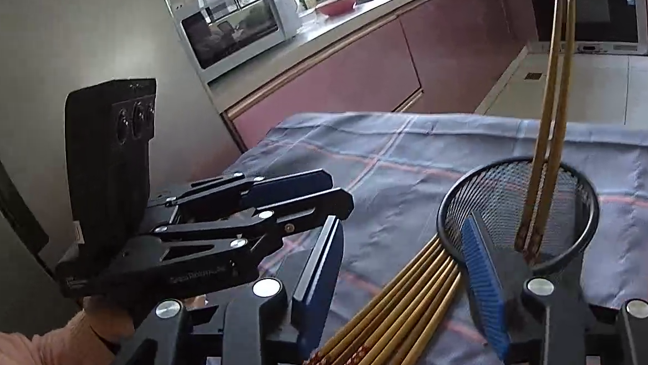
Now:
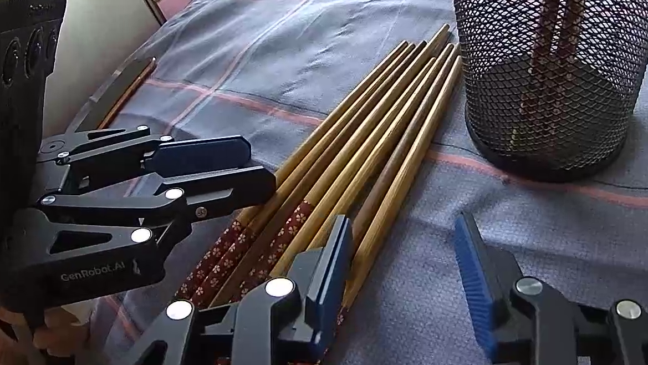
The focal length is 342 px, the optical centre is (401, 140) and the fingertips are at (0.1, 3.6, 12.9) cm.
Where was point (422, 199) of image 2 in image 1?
[435, 348]
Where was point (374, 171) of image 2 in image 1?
[408, 330]
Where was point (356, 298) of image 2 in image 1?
out of view
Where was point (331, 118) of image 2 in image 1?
[385, 289]
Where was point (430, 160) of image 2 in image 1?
[443, 326]
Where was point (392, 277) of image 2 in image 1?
out of view
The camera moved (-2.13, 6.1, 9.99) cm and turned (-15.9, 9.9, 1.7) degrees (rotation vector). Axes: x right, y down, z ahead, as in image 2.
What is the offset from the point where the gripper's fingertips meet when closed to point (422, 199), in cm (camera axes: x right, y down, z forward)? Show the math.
In image 1: (435, 348)
Lens distortion: too large to triangulate
Depth ≈ 14.3 cm
Right of the camera = (x - centre x) * depth / focal length = (422 - 401) * 14.3 / 342 = 0.9 cm
Down from the camera = (y - centre y) * depth / focal length = (199 - 140) * 14.3 / 342 = 2.5 cm
Offset = (right, down, depth) - fingertips = (0.9, 2.5, 14.3) - (0.1, 3.6, 12.9) = (0.8, -1.1, 1.4) cm
Between the fingers? no
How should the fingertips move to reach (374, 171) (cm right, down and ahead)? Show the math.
In image 1: (408, 330)
Lens distortion: too large to triangulate
Depth ≈ 15.3 cm
Right of the camera = (x - centre x) * depth / focal length = (374 - 401) * 15.3 / 342 = -1.2 cm
Down from the camera = (y - centre y) * depth / focal length = (171 - 140) * 15.3 / 342 = 1.4 cm
Offset = (right, down, depth) - fingertips = (-1.2, 1.4, 15.3) - (0.1, 3.6, 12.9) = (-1.3, -2.2, 2.4) cm
Between the fingers? no
